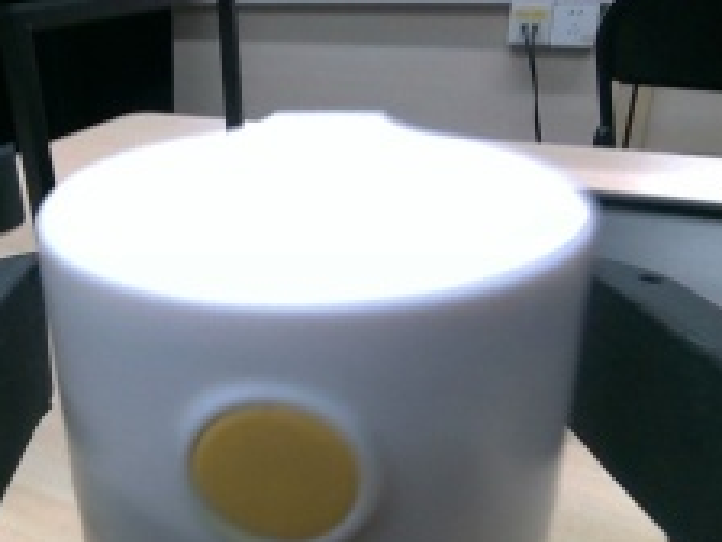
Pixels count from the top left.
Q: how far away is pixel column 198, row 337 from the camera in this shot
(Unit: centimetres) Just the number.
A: 6.2
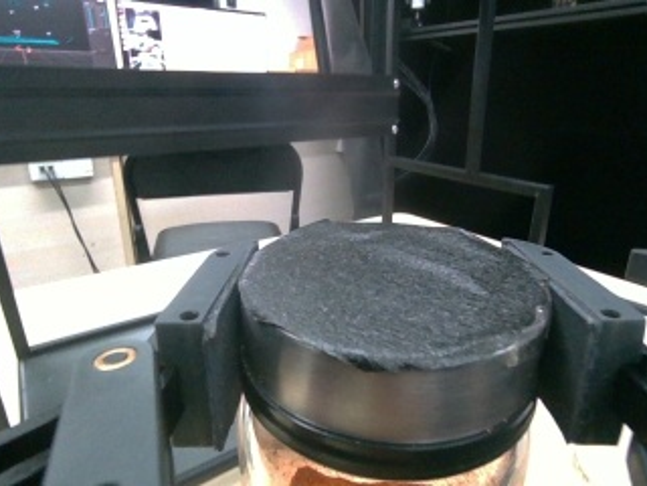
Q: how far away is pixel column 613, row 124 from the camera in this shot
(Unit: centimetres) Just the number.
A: 109.7
